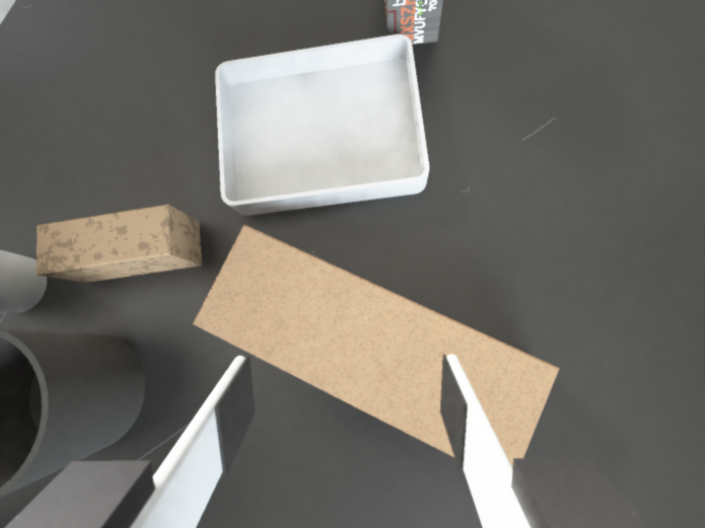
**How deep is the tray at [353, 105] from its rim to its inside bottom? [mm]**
15 mm

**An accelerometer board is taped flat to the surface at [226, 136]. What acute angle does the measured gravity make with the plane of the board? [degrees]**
1 degree

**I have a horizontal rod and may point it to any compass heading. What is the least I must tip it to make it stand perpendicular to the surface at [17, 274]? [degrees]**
2 degrees

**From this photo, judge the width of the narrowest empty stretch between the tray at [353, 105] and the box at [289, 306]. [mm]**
14 mm

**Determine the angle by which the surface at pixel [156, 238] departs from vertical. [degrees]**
90 degrees

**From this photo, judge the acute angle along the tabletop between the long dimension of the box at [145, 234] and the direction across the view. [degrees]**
7 degrees

